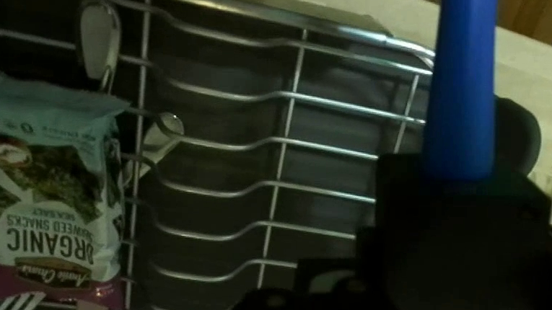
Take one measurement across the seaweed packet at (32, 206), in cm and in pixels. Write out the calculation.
Real span ~ 12.5 cm
Edge pixels: (31, 291), (35, 81)
Span in pixels = sqrt((35 - 31)**2 + (291 - 81)**2) = 210 px
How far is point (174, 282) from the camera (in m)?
0.35
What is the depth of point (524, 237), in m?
0.14
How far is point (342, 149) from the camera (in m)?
0.36
